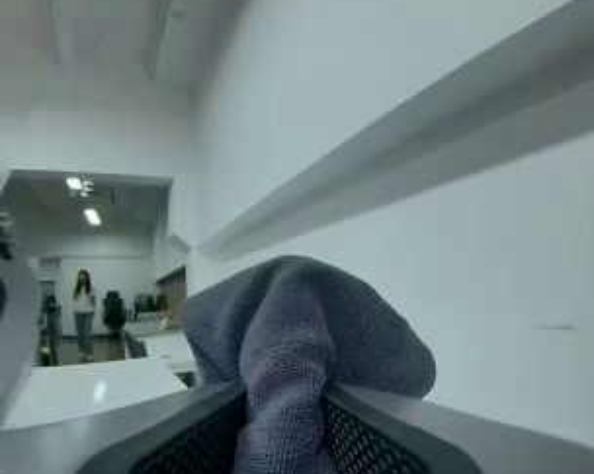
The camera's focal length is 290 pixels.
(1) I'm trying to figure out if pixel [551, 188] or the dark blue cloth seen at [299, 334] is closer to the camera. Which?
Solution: dark blue cloth seen at [299, 334]
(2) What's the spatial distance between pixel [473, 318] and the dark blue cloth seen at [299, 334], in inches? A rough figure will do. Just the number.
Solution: 25
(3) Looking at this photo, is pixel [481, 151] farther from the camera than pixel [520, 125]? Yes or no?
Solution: Yes
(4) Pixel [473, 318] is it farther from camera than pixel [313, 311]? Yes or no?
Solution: Yes
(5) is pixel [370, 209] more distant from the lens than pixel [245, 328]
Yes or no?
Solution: Yes
